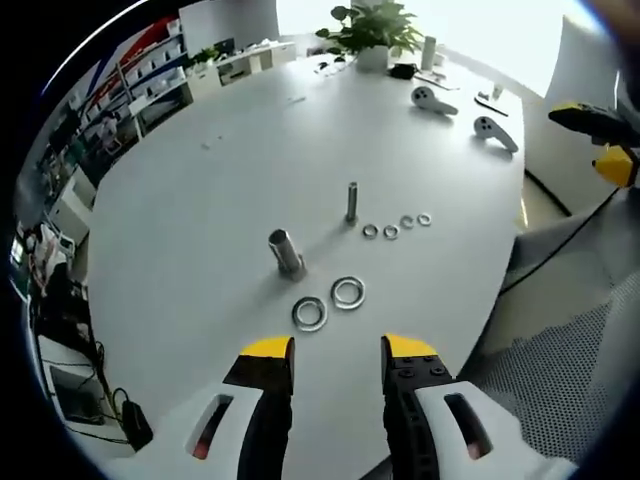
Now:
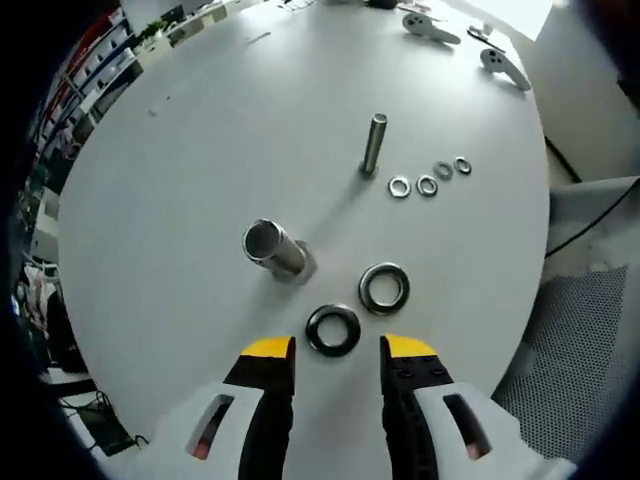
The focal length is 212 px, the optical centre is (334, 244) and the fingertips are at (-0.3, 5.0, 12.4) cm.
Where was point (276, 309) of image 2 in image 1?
[271, 300]
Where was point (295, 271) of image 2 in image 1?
[292, 270]
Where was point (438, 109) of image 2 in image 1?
[426, 172]
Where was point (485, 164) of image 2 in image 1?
[447, 218]
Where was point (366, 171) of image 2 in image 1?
[348, 219]
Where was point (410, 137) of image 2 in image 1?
[391, 195]
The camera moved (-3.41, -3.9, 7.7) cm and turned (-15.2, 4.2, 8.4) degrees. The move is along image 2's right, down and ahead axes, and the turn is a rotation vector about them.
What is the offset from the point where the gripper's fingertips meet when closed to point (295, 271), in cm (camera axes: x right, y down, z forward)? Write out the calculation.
Same point in image 1: (292, 270)
Lens distortion: small
Without the rotation = (292, 270) rotated by (15.2, -4.2, -8.4) degrees = (276, 221)
Shift in y = 221 - 271 = -50 px
Pixels from centre = 221 - 244 = -23 px
Depth = (focal length × move down - pixels from centre × move ahead) / shift = (212 × (-3.9) - (-23) × 7.7) / (-50) = (-826.8 - (-177.1)) / (-50) = -649.7 / (-50) = 13.0 cm
Right of the camera = (x - centre x) × depth / focal length = (295 - 334) × 13.0 / 212 = -2.4 cm
Down from the camera = (y - centre y) × depth / focal length = (271 - 244) × 13.0 / 212 = 1.7 cm
From the fingertips = (right, down, depth) - fingertips = (-2.4, 1.7, 13.0) - (-0.3, 5.0, 12.4) = (-2.1, -3.3, 0.6) cm
Would the fingertips close on that exact spot? no
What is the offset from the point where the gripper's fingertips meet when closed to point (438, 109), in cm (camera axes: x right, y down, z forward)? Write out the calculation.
Same point in image 1: (426, 172)
Lens distortion: too large to triangulate
Estimated depth ≈ 18.6 cm
Right of the camera ≈ 12.0 cm
Down from the camera ≈ -15.5 cm
From the fingertips = (right, down, depth) - fingertips = (12.0, -15.5, 18.6) - (-0.3, 5.0, 12.4) = (12.3, -20.5, 6.2) cm
Would the fingertips close on that exact spot? no
